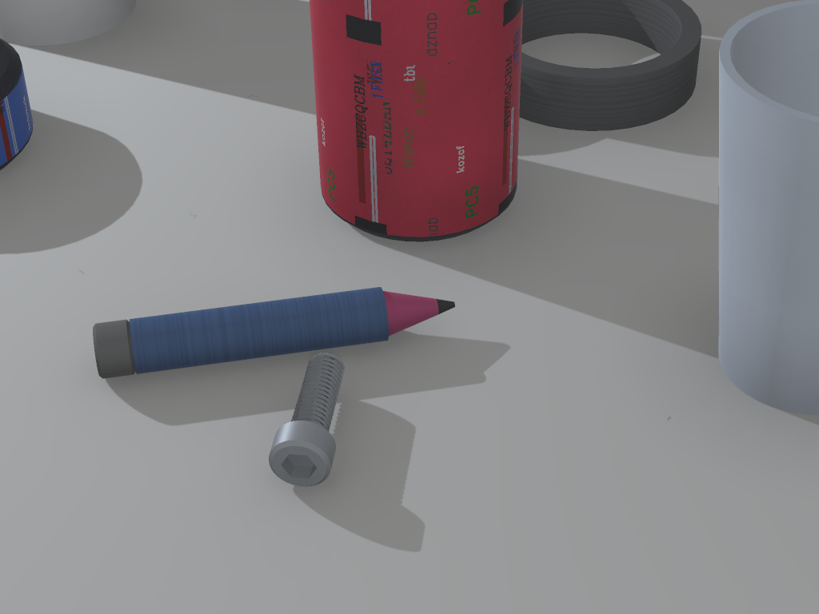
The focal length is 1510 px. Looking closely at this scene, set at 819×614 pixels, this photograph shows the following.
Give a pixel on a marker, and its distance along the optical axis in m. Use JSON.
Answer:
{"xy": [257, 330], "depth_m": 0.485}

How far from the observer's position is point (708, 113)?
2.022 ft

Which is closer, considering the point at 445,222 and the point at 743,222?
the point at 743,222

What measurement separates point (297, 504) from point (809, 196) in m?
0.170

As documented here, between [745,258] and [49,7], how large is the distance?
35.4 cm

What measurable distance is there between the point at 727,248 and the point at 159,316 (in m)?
0.180

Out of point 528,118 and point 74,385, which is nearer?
point 74,385

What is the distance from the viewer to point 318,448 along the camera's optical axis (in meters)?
0.439

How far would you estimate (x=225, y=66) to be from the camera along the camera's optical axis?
0.654m

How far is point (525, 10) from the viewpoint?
0.656 metres

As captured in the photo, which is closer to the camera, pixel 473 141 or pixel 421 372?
pixel 421 372

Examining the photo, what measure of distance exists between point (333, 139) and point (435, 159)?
0.039 metres

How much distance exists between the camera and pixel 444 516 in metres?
0.439

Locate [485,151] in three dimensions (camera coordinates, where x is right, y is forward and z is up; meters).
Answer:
(0.027, 0.530, 0.054)

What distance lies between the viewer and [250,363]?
1.624 ft

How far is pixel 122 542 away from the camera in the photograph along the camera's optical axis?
0.432 meters

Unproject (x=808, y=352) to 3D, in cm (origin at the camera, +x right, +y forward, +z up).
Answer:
(11.9, 45.3, -1.4)

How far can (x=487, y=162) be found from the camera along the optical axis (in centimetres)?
53.3
